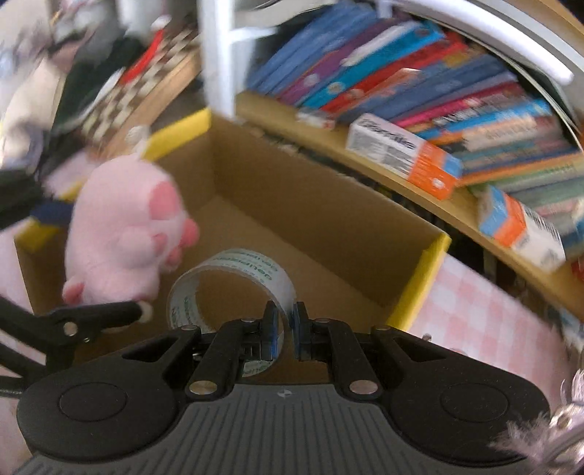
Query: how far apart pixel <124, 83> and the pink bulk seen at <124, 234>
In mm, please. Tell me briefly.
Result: The straight-line distance between pixel <124, 83> and the pink bulk seen at <124, 234> is 414 millimetres.
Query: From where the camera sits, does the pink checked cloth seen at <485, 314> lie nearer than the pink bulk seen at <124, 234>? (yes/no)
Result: no
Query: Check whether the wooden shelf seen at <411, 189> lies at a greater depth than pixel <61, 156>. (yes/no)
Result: no
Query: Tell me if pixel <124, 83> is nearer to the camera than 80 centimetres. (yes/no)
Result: yes
